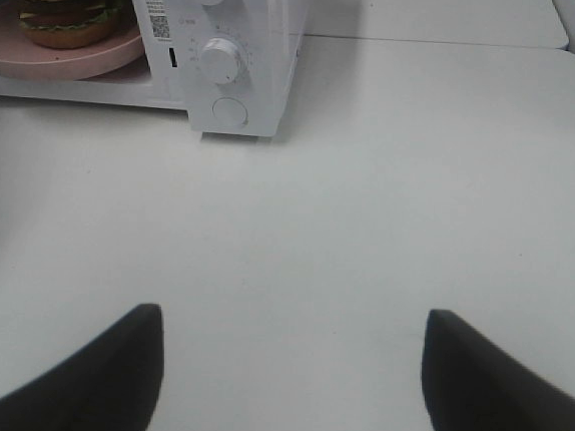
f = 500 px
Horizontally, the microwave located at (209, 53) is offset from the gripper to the left.
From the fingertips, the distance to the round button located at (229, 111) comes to forty centimetres.
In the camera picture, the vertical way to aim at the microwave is up.
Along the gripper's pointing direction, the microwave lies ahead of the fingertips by thirty-five centimetres.
